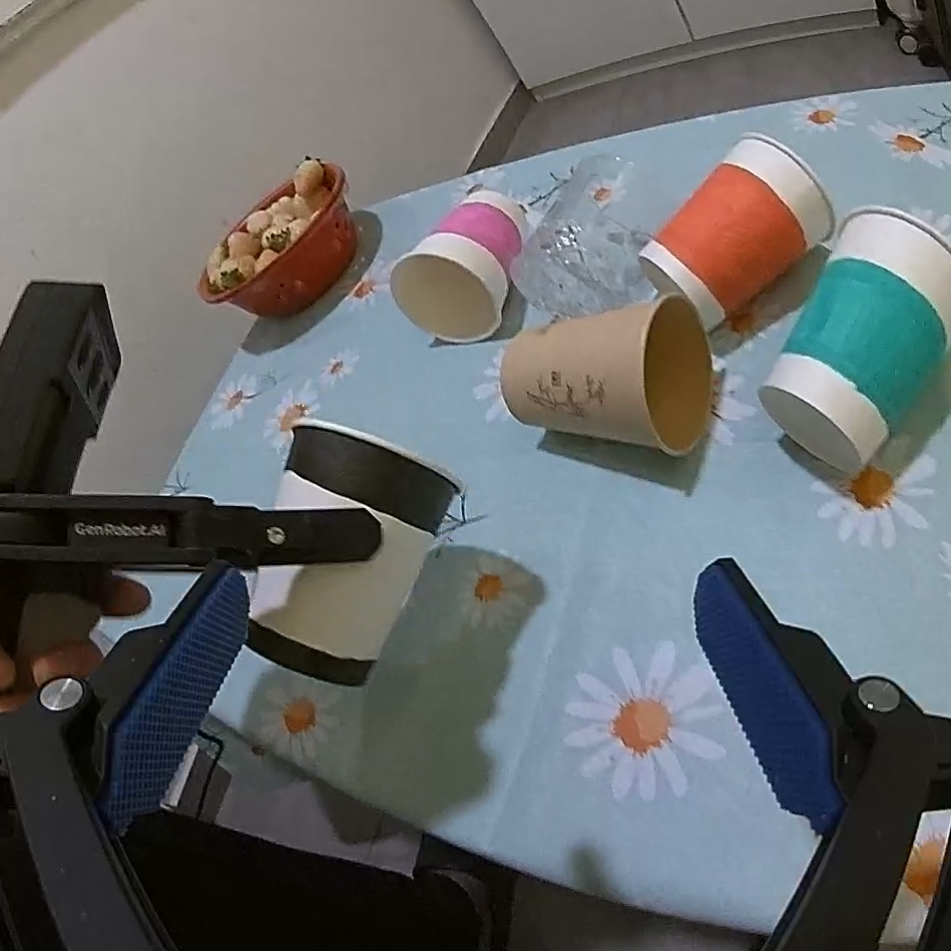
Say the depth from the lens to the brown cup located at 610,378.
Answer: The brown cup located at 610,378 sits about 24.8 centimeters away.
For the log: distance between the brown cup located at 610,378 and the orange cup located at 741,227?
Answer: Approximately 10.4 centimeters.
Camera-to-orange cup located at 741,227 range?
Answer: Estimated at 26.4 centimeters.
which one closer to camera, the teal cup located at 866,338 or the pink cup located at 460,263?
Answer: the teal cup
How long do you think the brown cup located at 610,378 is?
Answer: I make the brown cup located at 610,378 about 10.2 centimeters.
